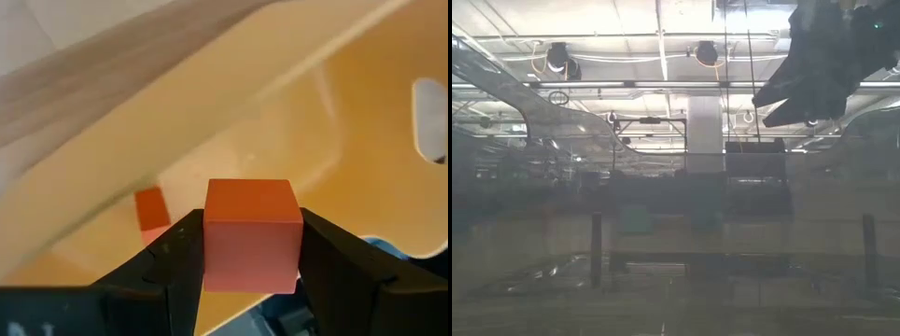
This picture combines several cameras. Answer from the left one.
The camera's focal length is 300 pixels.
Can you tell if the red-orange cube at (252, 228) is closer to the camera than point (124, 46)?
Yes.
Can you tell if point (174, 168) is closer to the camera than point (206, 278)?
No.
Can you tell if point (441, 174) is closer to the camera than point (297, 138)?
Yes.
how far away is point (378, 221) from the camera in this shot
No need to be exact.
17cm.
What's the distance to point (330, 102) from the camera position? No need to be exact.
18cm.
If you measured straight from the red-orange cube at (252, 228) to point (174, 168) with a ruler, what would you get? No need to be exact.
9cm.
